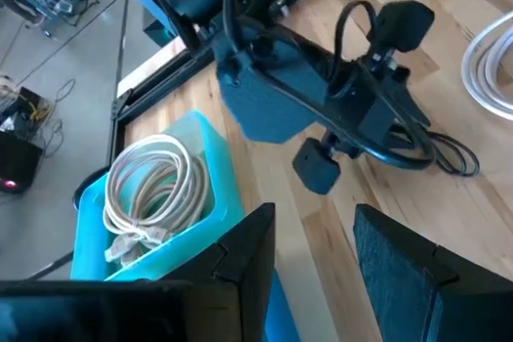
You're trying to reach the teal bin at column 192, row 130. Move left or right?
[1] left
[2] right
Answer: 1
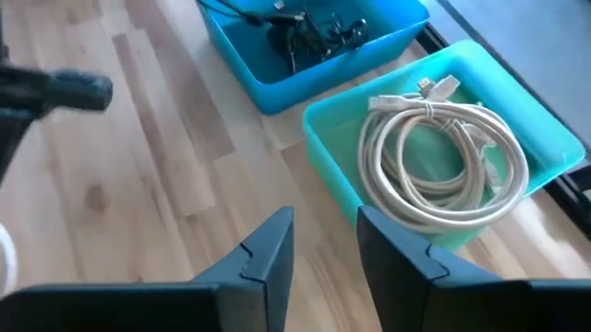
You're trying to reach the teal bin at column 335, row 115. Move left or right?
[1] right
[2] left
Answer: 1
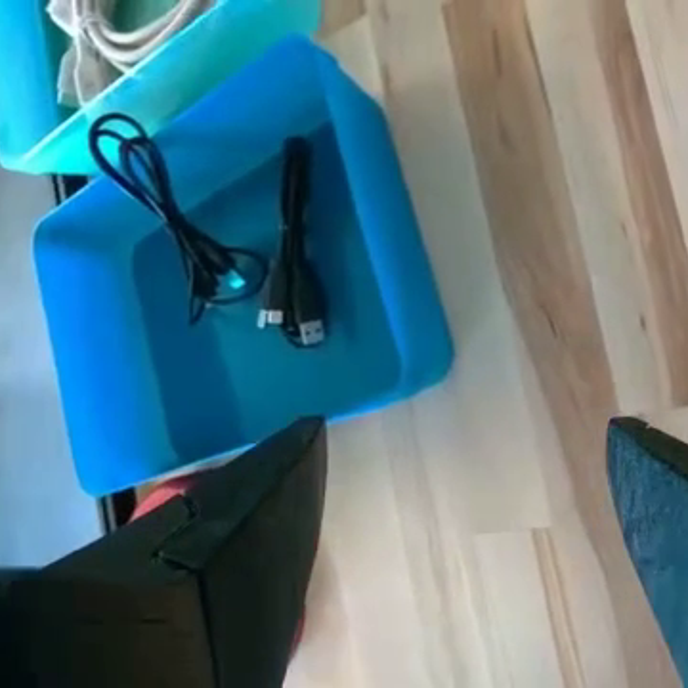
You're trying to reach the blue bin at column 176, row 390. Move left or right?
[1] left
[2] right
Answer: 1
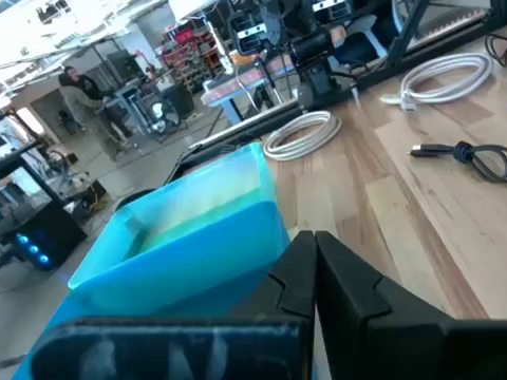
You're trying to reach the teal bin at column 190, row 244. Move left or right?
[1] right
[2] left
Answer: 2
